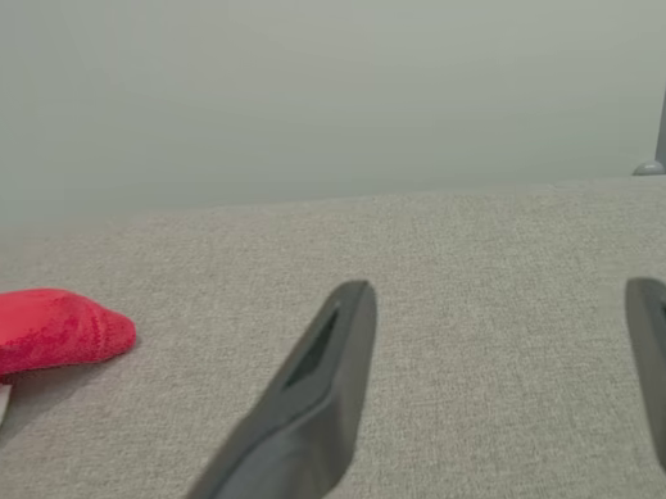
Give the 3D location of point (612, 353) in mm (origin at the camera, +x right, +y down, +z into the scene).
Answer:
(118, 46, 252)

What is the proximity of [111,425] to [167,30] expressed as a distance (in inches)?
18.86

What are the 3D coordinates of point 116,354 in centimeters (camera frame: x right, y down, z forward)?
(-9.1, 4.6, 30.9)

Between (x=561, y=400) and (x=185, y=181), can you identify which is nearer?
(x=561, y=400)

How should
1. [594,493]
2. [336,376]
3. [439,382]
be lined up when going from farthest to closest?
[439,382] > [594,493] > [336,376]

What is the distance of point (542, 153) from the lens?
0.689 m

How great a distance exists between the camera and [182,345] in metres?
0.311

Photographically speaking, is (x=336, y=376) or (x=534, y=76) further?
(x=534, y=76)

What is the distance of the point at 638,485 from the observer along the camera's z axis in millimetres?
199

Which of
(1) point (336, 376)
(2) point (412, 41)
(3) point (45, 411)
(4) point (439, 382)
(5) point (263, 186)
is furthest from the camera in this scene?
(5) point (263, 186)

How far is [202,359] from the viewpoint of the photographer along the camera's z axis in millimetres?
300

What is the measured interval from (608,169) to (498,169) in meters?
0.133

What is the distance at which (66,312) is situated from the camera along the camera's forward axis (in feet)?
0.963

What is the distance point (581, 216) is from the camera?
1.195ft

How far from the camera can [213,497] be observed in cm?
7.3

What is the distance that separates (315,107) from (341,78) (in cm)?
4.2

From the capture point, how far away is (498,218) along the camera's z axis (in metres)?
0.376

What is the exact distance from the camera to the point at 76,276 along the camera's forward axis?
1.271ft

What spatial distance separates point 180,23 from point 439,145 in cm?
27.7

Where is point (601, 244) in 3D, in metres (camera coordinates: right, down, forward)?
(0.146, -0.003, 0.328)

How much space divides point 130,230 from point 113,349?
0.471 feet

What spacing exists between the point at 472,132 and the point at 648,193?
1.053 ft

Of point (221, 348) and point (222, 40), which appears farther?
point (222, 40)
